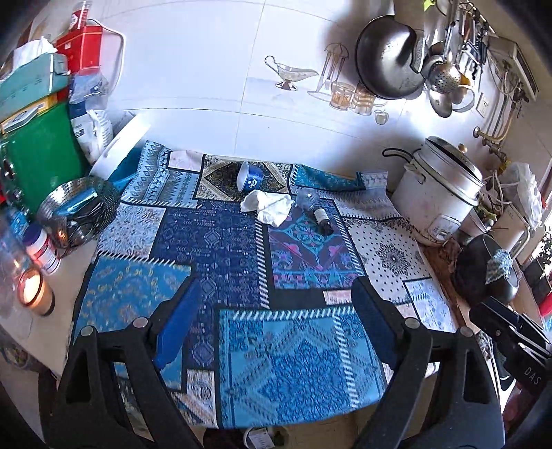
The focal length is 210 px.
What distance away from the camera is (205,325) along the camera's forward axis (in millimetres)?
289

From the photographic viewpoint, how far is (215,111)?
491 millimetres

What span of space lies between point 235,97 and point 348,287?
52.6 cm

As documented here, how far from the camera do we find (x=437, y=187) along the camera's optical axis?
0.454m

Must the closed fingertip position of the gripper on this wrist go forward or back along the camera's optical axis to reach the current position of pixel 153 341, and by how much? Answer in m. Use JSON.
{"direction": "back", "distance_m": 0.066}

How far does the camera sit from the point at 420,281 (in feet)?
1.494

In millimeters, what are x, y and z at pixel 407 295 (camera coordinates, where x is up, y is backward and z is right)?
(-169, -414, 310)

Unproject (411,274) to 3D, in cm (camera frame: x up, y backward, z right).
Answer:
(-13.3, -46.8, 35.2)

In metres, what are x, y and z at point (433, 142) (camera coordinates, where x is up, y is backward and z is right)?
(0.231, -0.451, 0.446)

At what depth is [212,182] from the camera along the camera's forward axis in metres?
0.553

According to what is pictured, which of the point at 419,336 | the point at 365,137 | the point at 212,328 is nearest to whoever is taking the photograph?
the point at 419,336

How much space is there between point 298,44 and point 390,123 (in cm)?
36.8

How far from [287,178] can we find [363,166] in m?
0.264

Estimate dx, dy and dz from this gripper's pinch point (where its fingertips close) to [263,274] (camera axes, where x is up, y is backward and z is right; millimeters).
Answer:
(-58, -254, -25)

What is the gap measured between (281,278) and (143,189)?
0.404 metres

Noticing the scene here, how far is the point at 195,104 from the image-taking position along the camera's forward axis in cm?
46.7

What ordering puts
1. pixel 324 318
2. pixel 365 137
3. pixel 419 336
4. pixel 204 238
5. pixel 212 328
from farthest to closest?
pixel 365 137
pixel 204 238
pixel 324 318
pixel 212 328
pixel 419 336

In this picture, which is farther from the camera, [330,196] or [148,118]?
[330,196]

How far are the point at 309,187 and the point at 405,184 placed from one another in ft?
1.010

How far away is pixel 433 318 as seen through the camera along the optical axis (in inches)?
14.61

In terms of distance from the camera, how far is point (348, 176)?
2.204 ft

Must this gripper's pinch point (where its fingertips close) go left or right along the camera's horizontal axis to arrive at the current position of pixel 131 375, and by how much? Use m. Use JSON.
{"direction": "left", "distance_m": 0.049}

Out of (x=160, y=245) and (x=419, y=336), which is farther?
(x=160, y=245)

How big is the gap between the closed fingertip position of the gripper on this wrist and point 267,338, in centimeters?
22.0

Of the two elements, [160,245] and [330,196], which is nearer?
[160,245]

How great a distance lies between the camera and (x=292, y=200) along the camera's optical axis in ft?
1.892

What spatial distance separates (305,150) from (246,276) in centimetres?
40.8
